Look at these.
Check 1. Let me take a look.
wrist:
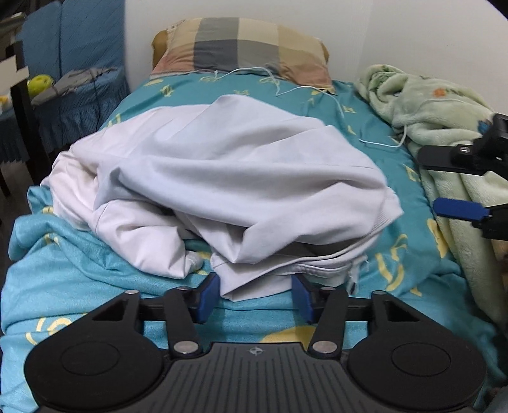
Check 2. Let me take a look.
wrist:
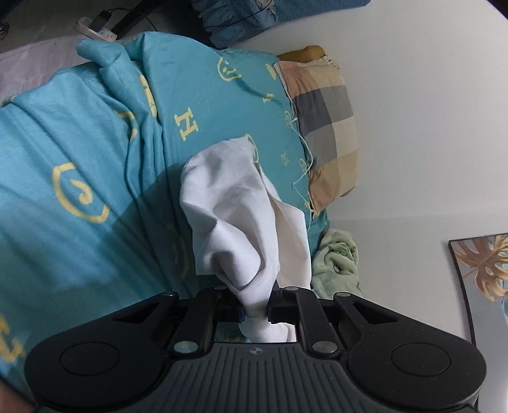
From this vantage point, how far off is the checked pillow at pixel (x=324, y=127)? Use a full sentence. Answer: From the viewpoint of this photo, the checked pillow at pixel (x=324, y=127) is 0.965 meters away.
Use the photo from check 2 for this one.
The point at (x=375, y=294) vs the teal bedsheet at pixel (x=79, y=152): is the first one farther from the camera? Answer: yes
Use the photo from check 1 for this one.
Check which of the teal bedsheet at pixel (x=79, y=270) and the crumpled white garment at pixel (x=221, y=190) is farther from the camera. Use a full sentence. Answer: Between the teal bedsheet at pixel (x=79, y=270) and the crumpled white garment at pixel (x=221, y=190), the one lying at greater depth is the teal bedsheet.
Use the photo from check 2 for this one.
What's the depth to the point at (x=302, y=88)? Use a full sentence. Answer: From the lens, the point at (x=302, y=88) is about 0.857 meters away.
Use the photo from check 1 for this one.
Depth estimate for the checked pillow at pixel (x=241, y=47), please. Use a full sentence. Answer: Looking through the camera, the checked pillow at pixel (x=241, y=47) is about 0.739 meters away.
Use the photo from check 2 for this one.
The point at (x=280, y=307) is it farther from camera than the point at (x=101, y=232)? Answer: no
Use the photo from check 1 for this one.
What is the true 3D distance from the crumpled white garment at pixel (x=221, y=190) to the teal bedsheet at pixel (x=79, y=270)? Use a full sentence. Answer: distance from the crumpled white garment at pixel (x=221, y=190) to the teal bedsheet at pixel (x=79, y=270) is roughly 0.157 meters
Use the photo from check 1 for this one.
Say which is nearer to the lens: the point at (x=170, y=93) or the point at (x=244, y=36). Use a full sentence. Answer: Of the point at (x=170, y=93) and the point at (x=244, y=36), the shallower in depth is the point at (x=170, y=93).
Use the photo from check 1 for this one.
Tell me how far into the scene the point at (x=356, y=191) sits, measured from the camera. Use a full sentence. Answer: The z-distance from the camera to the point at (x=356, y=191) is 0.134 meters.
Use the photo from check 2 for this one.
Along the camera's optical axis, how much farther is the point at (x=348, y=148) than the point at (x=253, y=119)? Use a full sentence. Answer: From the viewpoint, the point at (x=348, y=148) is farther than the point at (x=253, y=119) by approximately 0.524 meters.
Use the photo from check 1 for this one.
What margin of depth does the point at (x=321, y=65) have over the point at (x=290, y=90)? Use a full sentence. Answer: Subtracting the depth of the point at (x=290, y=90) from that of the point at (x=321, y=65) gives 0.120 meters.
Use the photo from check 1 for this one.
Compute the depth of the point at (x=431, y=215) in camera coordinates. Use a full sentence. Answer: Relative to the camera, the point at (x=431, y=215) sits at a depth of 0.332 meters.
